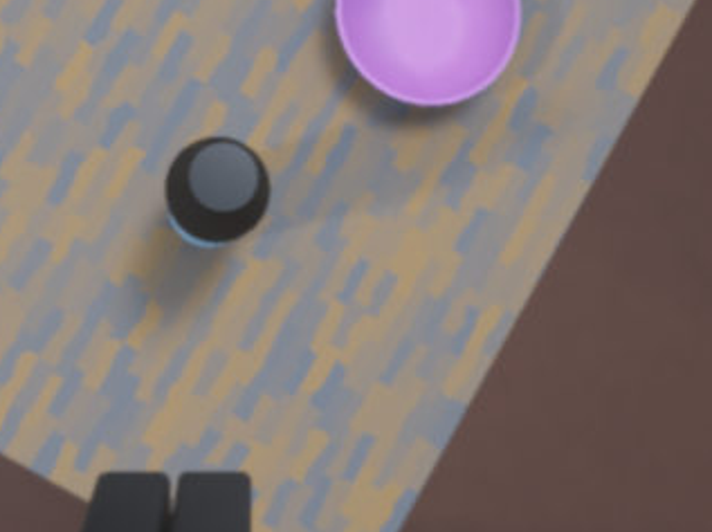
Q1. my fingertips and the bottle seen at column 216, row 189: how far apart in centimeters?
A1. 24.5

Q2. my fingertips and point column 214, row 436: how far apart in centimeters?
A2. 40.8

